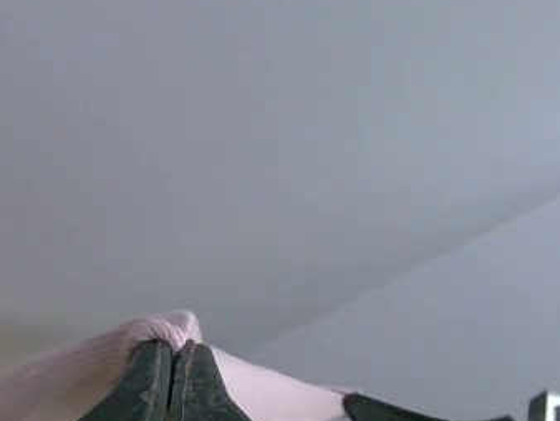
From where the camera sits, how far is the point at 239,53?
38.2cm

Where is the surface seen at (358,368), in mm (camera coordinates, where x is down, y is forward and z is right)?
(217, 888, 107)

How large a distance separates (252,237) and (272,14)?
28.0 centimetres

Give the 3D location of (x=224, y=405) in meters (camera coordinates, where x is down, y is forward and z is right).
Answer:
(0.030, 0.097, -0.008)

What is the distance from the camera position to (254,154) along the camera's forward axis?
1.587 feet

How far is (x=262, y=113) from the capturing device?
443mm

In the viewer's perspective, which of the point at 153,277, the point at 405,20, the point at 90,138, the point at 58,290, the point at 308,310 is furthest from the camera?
the point at 308,310

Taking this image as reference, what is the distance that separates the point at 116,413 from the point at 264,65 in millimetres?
330

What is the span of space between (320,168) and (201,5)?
231 mm

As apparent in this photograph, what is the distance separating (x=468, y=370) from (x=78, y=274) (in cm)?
53.2

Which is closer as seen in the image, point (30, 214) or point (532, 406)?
point (30, 214)

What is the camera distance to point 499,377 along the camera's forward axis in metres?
0.823

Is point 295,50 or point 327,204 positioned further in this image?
point 327,204

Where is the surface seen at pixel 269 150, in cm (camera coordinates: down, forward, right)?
(-4.4, 48.8, -0.9)

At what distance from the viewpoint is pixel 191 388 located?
10.4cm

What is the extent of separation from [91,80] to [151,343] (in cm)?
24.7

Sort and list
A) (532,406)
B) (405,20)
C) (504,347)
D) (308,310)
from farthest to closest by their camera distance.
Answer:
(308,310) → (504,347) → (532,406) → (405,20)

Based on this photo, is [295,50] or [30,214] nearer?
[295,50]

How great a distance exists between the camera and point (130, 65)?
1.151ft

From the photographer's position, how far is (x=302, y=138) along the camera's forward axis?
0.493 m

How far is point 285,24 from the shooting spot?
377 mm

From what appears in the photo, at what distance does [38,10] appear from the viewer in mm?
296

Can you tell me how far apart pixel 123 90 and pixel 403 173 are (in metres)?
0.323
